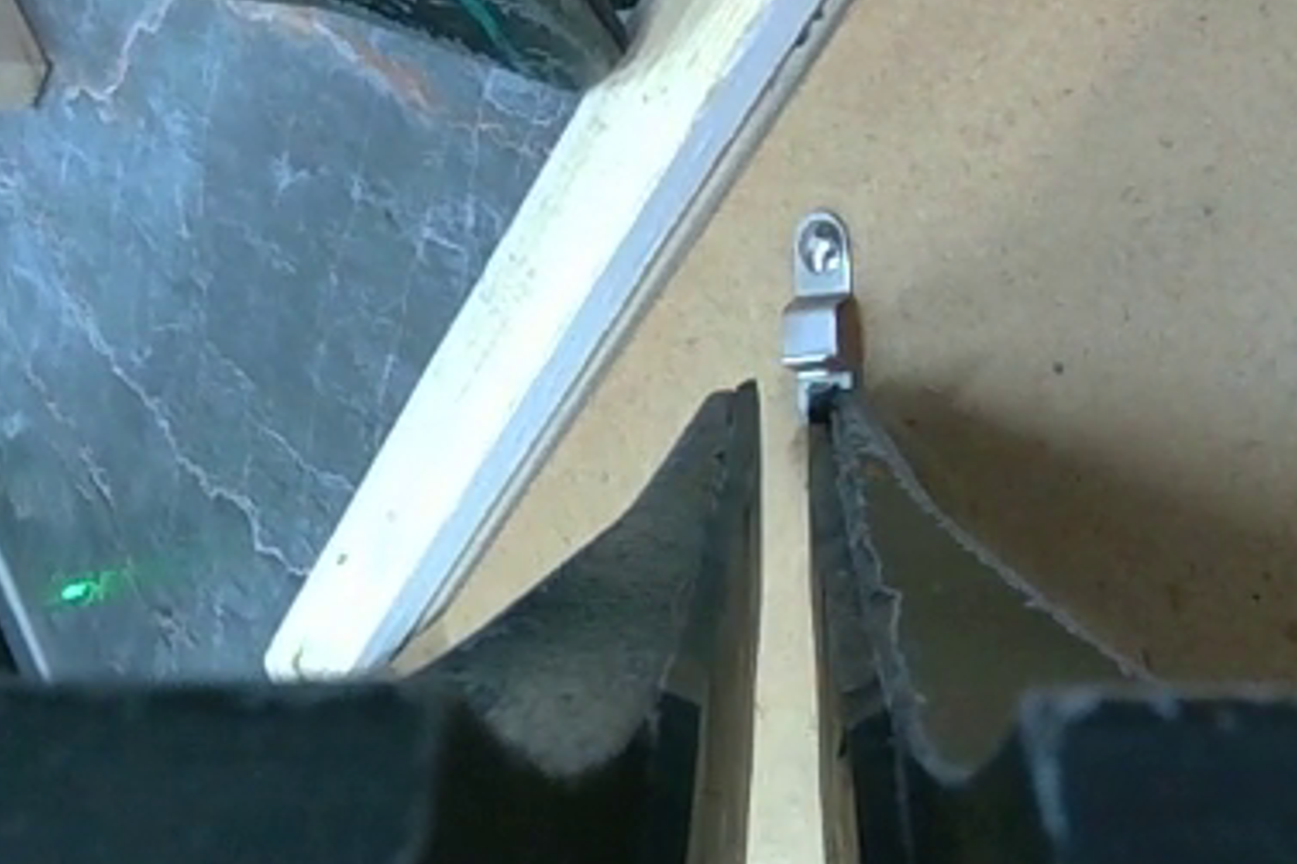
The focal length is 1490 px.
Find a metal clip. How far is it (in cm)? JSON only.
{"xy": [820, 314], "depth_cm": 15.2}
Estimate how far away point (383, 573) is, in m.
0.193
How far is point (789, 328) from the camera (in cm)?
15.5
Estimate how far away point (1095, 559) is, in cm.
13.5
